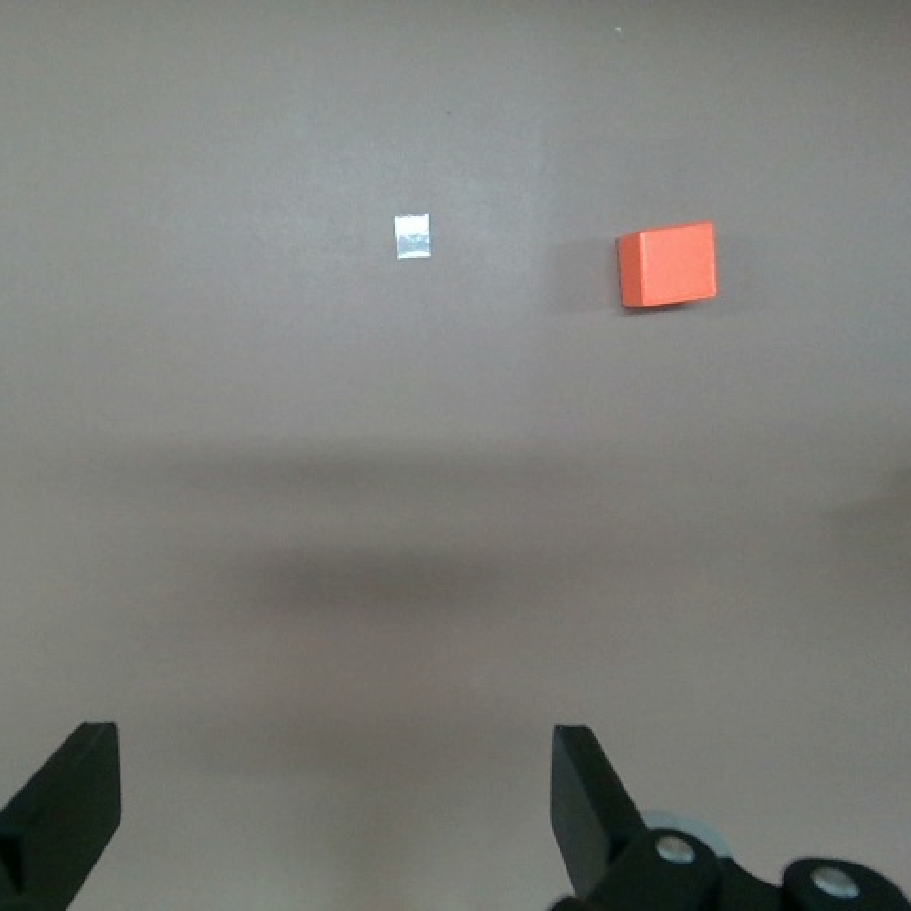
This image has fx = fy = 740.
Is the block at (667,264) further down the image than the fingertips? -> No.
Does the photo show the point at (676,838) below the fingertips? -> Yes.
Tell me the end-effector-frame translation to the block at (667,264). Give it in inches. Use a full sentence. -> The fingertips will meet the block at (667,264) after a gripper-frame move of 7.7 inches to the right, 6.5 inches up and 13.2 inches forward.
